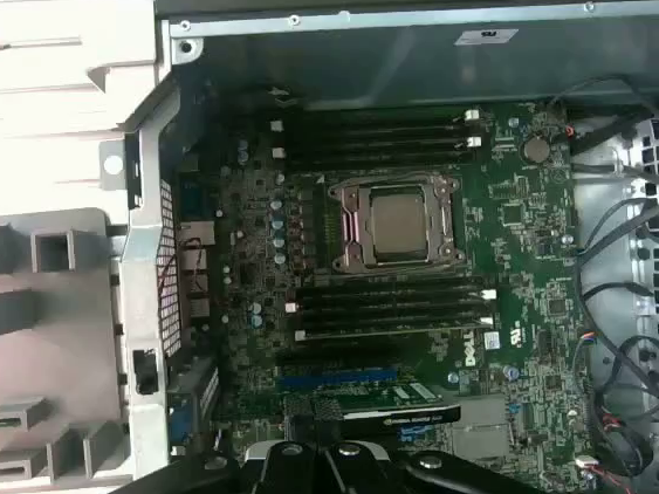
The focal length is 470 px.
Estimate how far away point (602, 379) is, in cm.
36.2
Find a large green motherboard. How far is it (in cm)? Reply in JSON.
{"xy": [386, 270], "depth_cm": 35.4}
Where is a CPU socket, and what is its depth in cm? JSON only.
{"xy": [397, 228], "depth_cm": 35.3}
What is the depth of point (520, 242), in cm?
36.2
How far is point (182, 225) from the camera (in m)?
0.33
